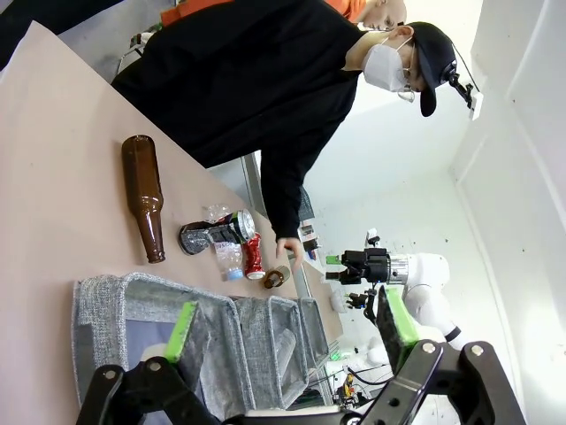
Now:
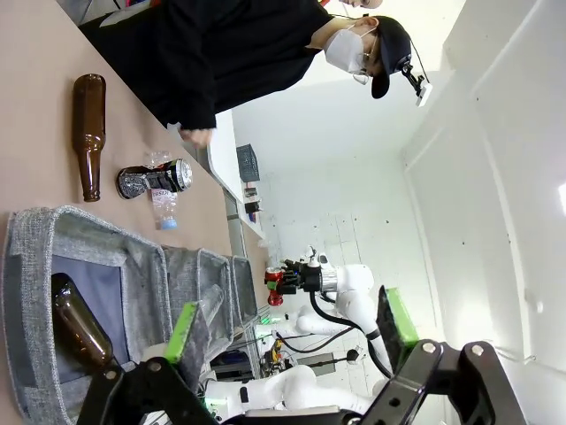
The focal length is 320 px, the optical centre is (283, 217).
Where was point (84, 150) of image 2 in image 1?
[142, 213]
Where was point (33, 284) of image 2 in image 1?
[106, 352]
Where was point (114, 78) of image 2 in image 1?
[161, 136]
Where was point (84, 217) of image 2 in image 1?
[153, 281]
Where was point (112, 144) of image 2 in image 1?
[170, 203]
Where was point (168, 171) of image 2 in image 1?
[230, 224]
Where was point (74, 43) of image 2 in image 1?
[115, 106]
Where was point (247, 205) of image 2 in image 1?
[305, 244]
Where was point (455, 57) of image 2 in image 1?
[484, 62]
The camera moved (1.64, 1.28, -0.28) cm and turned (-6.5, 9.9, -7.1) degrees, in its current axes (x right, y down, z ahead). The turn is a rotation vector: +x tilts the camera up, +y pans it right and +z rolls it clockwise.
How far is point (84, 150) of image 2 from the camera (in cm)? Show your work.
Same point in image 1: (142, 213)
Lens distortion: too large to triangulate
Estimated depth ≈ 38.6 cm
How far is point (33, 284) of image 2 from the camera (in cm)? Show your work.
Same point in image 1: (106, 352)
Lens distortion: too large to triangulate
Estimated depth ≈ 22.8 cm
